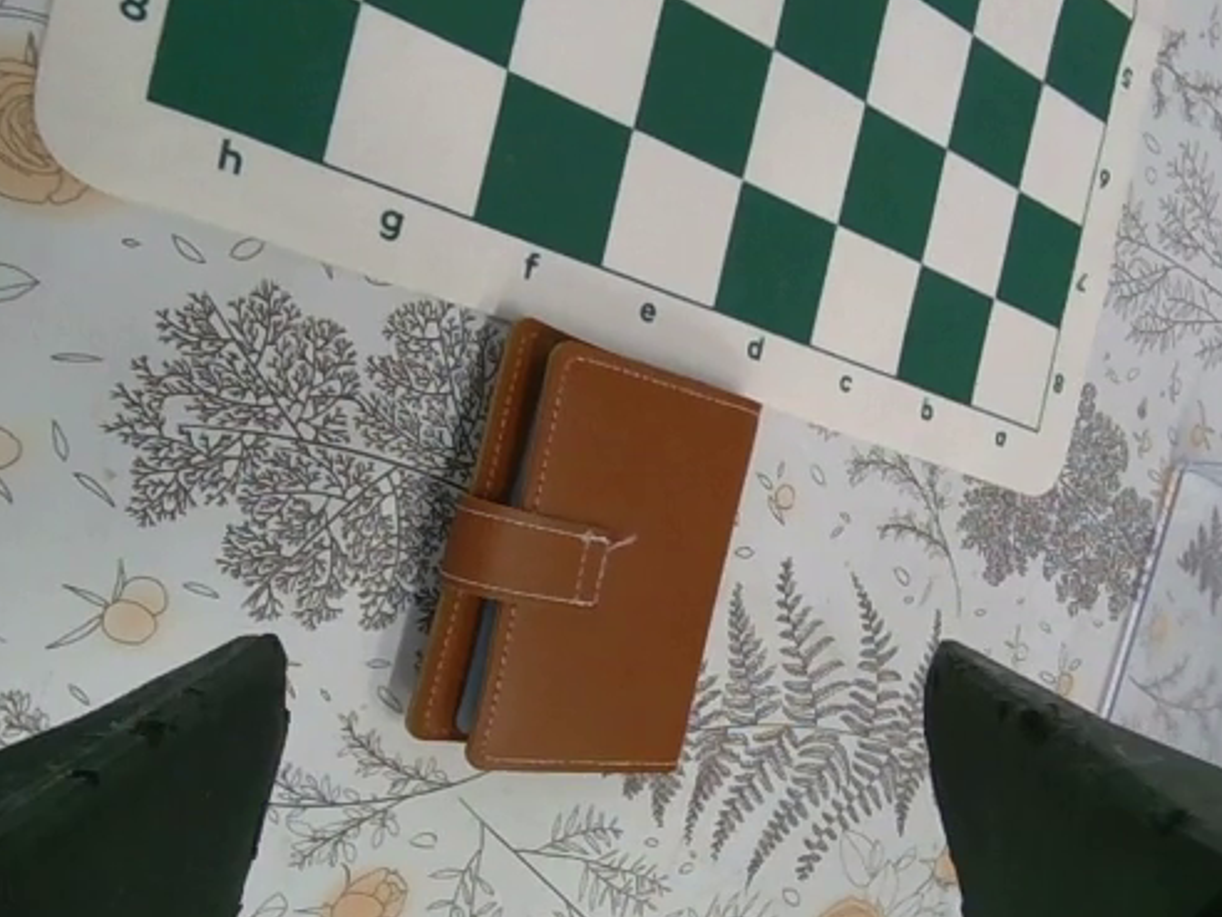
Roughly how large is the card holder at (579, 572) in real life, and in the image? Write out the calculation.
Real size ~ 10.2 cm
Edges: (534, 768), (630, 361)
Size in pixels = sqrt((630 - 534)**2 + (768 - 361)**2) = 418 px
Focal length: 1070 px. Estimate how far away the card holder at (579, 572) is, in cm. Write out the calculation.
Distance from the camera = focal length * real size / size in pixels = 1070 * 10.2 / 418 = 26.1 cm
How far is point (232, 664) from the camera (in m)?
0.128
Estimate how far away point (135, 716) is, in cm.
10.9
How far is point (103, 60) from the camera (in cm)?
20.9
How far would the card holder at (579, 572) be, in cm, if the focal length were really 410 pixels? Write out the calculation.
Distance from the camera = focal length * real size / size in pixels = 410 * 10.2 / 418 = 10.0 cm
